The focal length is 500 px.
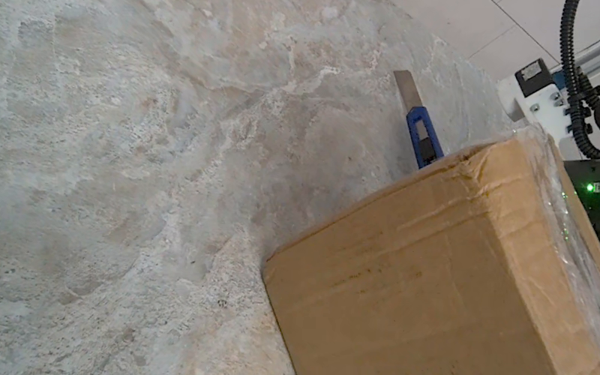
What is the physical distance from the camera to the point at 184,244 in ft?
0.978

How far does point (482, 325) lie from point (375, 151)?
26.2 cm

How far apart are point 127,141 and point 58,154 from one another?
4.1cm

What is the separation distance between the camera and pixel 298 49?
454 mm

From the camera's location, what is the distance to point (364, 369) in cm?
27.9

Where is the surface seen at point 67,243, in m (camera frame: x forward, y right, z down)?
(0.253, -0.116, 0.026)

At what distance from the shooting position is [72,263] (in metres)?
0.251

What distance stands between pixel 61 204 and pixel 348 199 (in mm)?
230

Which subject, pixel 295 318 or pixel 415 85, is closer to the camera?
pixel 295 318

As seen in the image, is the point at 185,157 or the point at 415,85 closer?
the point at 185,157

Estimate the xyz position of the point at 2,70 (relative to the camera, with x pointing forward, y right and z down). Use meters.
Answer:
(0.263, -0.156, -0.058)

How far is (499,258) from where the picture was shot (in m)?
0.222

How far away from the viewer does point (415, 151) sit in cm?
52.8

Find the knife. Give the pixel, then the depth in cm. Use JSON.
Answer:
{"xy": [422, 138], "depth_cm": 52.5}

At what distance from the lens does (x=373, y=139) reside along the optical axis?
18.92 inches

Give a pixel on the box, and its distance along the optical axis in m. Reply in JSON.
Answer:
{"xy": [425, 357], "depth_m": 0.252}

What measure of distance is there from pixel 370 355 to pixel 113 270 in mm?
143

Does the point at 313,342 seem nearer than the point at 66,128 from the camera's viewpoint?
No

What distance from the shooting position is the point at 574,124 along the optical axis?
0.410m
